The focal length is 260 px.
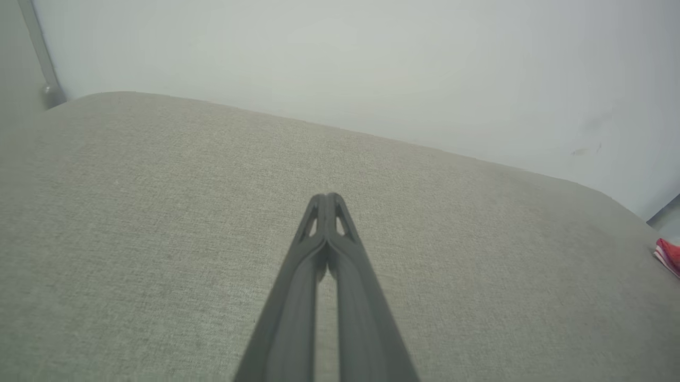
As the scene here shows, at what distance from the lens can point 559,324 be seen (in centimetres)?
23.3

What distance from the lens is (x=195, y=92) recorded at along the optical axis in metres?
0.644

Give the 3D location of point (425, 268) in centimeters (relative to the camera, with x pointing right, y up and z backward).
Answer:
(8.2, -8.4, -24.7)

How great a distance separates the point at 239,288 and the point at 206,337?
0.121ft

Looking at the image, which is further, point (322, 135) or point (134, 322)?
point (322, 135)

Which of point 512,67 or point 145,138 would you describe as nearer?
point 145,138

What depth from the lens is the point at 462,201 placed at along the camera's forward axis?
35.3 cm

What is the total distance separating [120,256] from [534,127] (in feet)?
2.878

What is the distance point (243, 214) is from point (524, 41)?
0.700 m

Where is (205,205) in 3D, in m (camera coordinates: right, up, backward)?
(-0.128, -0.024, -0.248)

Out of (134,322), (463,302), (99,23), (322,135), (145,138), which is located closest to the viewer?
(134,322)

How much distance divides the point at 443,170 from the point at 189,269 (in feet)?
1.217

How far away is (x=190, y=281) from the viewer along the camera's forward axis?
0.613 ft

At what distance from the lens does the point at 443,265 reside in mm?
255

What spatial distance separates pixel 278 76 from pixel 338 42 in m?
0.160

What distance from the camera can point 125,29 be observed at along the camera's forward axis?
56.4 centimetres

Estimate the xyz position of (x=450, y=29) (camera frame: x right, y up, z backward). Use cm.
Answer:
(24.3, 33.2, -56.6)

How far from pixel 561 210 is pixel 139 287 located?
546 mm

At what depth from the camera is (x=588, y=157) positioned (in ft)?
2.436

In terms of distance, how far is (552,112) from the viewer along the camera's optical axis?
0.668 meters

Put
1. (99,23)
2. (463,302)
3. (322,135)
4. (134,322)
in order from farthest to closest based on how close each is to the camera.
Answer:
(99,23), (322,135), (463,302), (134,322)

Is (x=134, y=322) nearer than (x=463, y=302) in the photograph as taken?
Yes

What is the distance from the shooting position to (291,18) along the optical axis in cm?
55.4
